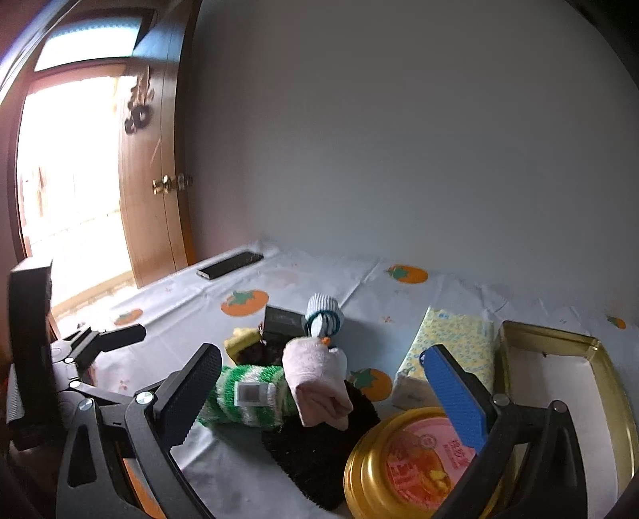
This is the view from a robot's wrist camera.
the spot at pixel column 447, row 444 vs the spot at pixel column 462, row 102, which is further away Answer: the spot at pixel column 462, row 102
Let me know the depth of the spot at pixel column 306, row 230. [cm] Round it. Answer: 67 centimeters
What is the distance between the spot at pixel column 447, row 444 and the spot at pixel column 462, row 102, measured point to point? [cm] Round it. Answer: 56 centimeters
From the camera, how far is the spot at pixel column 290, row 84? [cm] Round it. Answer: 52 centimeters
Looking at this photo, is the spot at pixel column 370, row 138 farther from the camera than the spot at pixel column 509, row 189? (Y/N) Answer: Y
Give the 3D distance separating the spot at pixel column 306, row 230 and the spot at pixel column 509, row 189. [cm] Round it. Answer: 52 centimeters
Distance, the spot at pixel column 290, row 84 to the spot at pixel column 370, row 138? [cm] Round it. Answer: 29 centimeters
